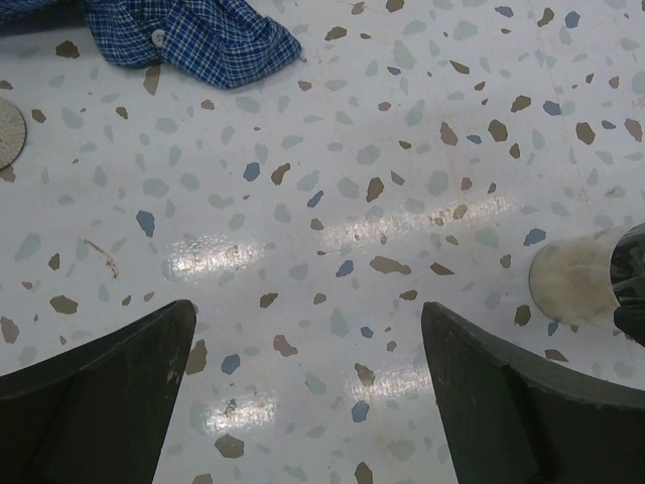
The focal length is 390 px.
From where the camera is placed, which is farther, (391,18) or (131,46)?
(391,18)

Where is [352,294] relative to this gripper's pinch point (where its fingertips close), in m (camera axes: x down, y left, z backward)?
(0.013, -0.026, -0.145)

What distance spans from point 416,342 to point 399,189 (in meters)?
0.116

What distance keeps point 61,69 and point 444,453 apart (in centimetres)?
41.8

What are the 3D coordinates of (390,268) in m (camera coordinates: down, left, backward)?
(0.018, -0.046, -0.296)

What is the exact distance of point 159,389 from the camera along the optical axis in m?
0.115

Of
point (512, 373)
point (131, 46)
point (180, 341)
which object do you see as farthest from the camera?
point (131, 46)

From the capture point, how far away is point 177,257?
11.61 inches

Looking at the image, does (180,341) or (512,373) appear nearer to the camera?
(512,373)

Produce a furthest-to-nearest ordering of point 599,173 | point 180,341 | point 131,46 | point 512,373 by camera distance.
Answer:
point 599,173
point 131,46
point 180,341
point 512,373

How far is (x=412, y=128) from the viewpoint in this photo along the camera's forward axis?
0.310m

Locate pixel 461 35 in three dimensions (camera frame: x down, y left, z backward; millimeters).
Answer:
(-173, -109, -321)

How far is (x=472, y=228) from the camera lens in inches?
11.86

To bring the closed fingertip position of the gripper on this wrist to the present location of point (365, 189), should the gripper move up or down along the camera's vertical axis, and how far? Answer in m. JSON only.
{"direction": "up", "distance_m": 0.068}

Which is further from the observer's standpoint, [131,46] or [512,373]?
[131,46]

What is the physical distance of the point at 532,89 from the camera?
316 millimetres

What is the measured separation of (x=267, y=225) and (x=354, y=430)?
16.3 centimetres

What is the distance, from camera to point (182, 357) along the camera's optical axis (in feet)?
0.441

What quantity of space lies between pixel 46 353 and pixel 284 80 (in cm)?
27.4

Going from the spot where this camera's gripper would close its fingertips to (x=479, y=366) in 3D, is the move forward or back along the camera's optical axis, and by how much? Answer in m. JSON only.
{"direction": "back", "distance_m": 0.054}

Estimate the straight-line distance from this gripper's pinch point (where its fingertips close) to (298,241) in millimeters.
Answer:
153

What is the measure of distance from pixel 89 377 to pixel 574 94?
375 millimetres

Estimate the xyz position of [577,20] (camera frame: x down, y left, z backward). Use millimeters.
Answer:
(-188, -208, -325)

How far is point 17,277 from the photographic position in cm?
29.1

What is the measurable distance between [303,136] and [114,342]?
0.240m

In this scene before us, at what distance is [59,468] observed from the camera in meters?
0.072

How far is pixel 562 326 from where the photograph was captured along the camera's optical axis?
11.54 inches
